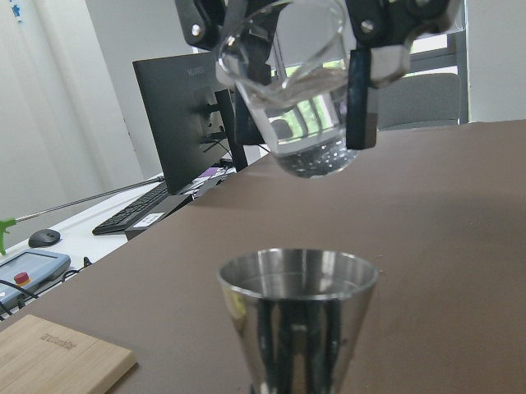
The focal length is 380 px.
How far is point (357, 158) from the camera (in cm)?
100.6
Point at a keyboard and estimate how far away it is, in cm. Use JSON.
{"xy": [128, 215], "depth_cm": 119.5}
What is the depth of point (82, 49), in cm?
220.5
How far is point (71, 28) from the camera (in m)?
2.172
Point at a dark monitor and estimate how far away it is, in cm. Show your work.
Position in the image: (183, 93)
Edges: (175, 57), (206, 168)
Span in pixels = sqrt((206 - 175)^2 + (168 - 57)^2) = 115 px
Physical span: about 31.0 cm
Depth = focal length * physical span / span in pixels = 380 * 31.0 / 115 = 102.4 cm
